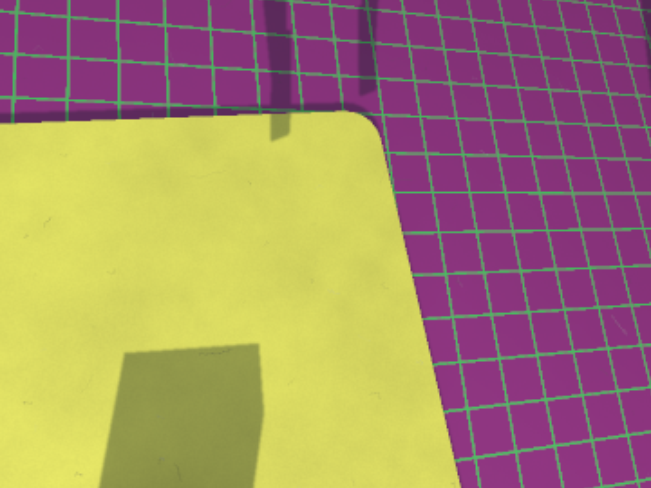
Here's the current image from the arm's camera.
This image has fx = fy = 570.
I'm wondering how far point (281, 389) is from point (311, 469). Measure in inches. 1.2 in
which one closer to camera, point (422, 100) or point (239, 170)? point (239, 170)
What's the depth to point (122, 85), in inches? 8.9 in
